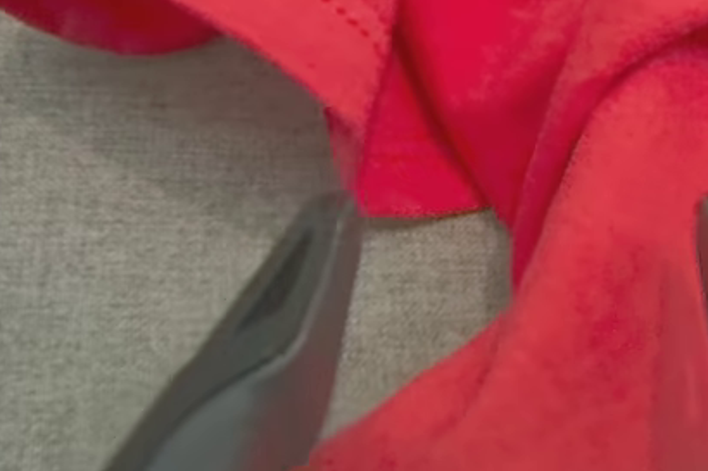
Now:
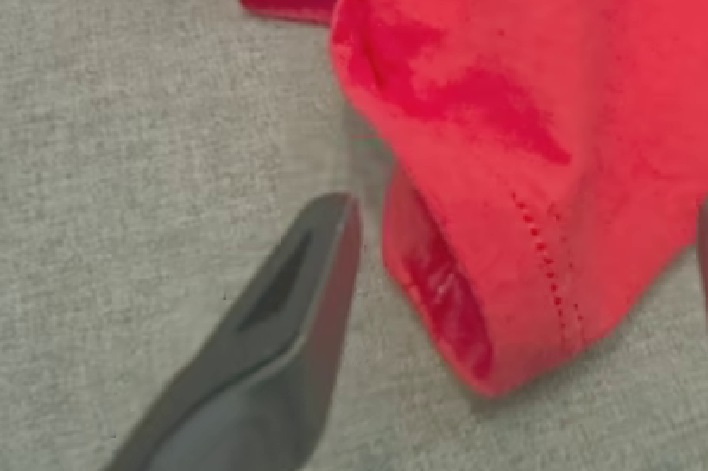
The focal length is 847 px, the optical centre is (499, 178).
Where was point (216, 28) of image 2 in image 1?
[51, 173]
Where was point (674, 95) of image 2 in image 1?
out of view
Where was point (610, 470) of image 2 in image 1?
out of view
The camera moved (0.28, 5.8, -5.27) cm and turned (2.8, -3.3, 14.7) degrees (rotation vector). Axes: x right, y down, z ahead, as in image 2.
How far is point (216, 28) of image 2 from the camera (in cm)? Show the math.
Match in image 1: (51, 173)
Lens distortion: small
Corrected for the turn = (51, 173) rotated by (-2.8, 3.3, -14.7) degrees = (128, 319)
Disparity in y = 319 - 28 = 291 px
Pixels from centre = 319 - 178 = 141 px
Depth = (focal length * move down - pixels from centre * move ahead) / disparity = (847 * 5.8 - 141 * (-5.27)) / 291 = (4912.6 - (-743.07)) / 291 = 5655.67 / 291 = 19.4 cm
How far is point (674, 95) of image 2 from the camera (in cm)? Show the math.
Match in image 1: out of view, so can't triangulate
Depth by eye ~ 17.1 cm
